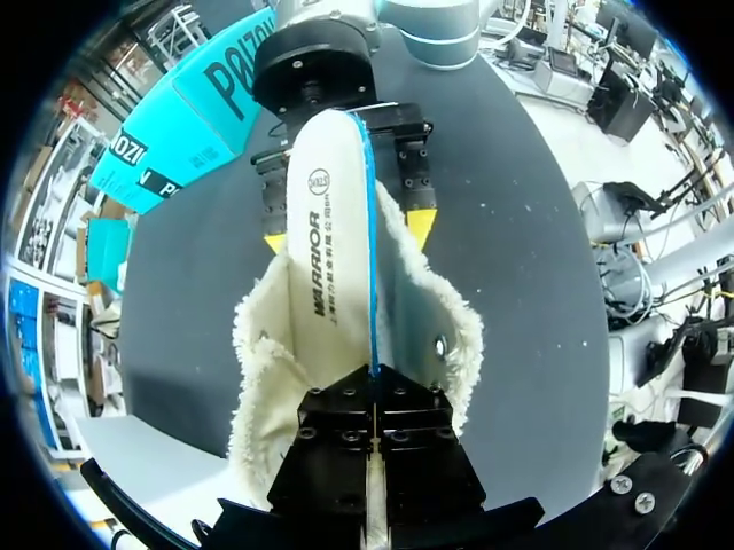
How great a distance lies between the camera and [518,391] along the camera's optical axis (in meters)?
0.14

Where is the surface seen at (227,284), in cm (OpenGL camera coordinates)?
(-14.0, -0.2, -20.3)

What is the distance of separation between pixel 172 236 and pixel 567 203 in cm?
46.1

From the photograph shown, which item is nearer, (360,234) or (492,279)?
(360,234)

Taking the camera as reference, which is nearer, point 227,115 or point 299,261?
point 299,261

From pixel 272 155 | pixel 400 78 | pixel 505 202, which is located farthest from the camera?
pixel 400 78

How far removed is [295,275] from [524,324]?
6.38 inches

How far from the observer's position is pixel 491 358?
0.15m

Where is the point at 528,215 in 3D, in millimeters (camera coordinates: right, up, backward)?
(133, 57, -173)

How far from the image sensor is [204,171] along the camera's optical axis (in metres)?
0.25

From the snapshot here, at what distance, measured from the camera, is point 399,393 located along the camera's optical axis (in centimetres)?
8.6

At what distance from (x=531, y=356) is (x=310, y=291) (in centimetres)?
16.3

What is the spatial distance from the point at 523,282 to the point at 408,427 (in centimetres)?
14.7

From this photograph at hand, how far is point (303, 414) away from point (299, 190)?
108mm

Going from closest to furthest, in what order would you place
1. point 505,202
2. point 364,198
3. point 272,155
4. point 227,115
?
1. point 364,198
2. point 272,155
3. point 505,202
4. point 227,115

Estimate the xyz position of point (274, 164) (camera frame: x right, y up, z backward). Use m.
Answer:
(-0.073, 0.087, -0.153)

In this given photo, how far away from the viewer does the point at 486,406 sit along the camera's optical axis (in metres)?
0.15

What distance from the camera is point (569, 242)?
0.533ft

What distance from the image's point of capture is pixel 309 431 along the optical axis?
6.8cm

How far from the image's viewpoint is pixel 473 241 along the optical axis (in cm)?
17.6

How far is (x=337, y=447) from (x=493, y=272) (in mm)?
159

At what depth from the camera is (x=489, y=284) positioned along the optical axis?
16.7 cm
